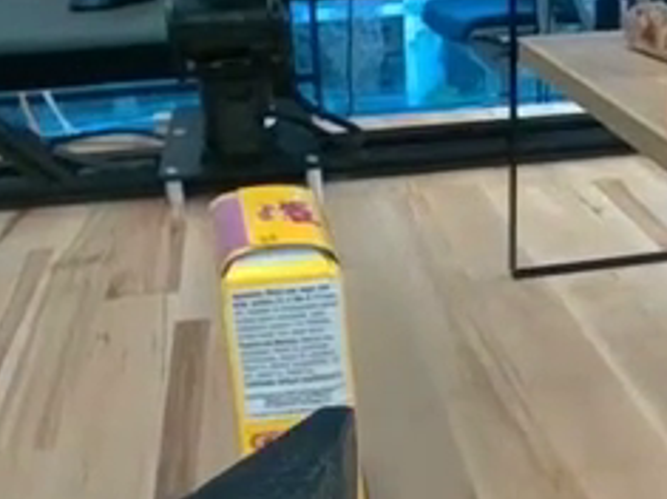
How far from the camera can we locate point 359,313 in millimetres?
539

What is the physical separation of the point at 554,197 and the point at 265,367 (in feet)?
1.428

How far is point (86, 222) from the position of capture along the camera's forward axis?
2.322 ft

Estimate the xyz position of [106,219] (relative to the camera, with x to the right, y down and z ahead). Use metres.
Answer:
(-0.164, -0.021, 0.711)

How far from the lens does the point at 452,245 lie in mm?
622

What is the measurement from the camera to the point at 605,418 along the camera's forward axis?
41.9 centimetres

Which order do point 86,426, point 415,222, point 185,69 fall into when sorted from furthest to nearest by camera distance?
point 185,69 → point 415,222 → point 86,426

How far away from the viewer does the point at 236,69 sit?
71.7cm

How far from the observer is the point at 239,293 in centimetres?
30.4

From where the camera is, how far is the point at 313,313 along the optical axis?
309 mm

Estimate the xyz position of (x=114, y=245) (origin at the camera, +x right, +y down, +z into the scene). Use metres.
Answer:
(-0.147, -0.002, 0.662)

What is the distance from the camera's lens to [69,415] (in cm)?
46.4

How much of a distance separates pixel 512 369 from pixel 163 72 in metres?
0.746

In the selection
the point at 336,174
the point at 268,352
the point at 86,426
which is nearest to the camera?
the point at 268,352

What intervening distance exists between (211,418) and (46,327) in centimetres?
15.2

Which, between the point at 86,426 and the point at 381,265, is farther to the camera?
the point at 381,265

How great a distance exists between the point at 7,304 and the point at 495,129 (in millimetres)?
435

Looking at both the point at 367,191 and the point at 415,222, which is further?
the point at 367,191

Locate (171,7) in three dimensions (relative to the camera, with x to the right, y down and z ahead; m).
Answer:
(-0.113, -0.174, 0.692)

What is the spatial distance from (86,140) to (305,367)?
614mm

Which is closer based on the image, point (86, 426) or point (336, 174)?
point (86, 426)

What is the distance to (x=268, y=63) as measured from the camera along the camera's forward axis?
28.31 inches

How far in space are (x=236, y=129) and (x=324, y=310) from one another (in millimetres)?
445
